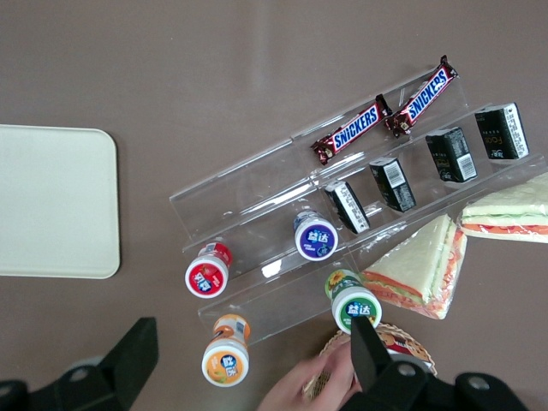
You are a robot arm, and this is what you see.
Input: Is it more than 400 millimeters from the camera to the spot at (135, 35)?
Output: Yes
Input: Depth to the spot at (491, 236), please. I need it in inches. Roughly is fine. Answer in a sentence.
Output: From the viewpoint of this photo, the spot at (491, 236) is 17 inches away.
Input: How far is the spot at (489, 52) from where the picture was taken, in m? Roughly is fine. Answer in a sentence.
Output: The camera is separated from the spot at (489, 52) by 0.55 meters.
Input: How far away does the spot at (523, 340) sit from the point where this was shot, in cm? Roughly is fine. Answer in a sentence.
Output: Measured from the camera, the spot at (523, 340) is 64 centimeters away.
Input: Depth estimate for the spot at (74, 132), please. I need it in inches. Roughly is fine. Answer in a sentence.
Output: Along the camera's viewing axis, the spot at (74, 132) is 22 inches out.
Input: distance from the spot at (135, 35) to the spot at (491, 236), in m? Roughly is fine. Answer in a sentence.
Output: The actual distance between the spot at (135, 35) and the spot at (491, 236) is close to 0.61 meters.
